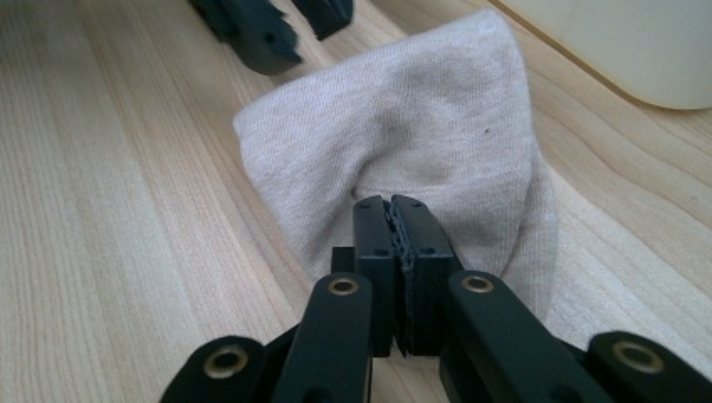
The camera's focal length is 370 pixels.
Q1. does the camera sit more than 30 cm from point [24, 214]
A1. No.

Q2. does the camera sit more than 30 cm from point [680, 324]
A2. No.

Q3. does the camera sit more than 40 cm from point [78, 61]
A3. No.

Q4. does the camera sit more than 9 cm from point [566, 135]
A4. Yes.

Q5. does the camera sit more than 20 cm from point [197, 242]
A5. No.

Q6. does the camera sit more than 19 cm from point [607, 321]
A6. No.

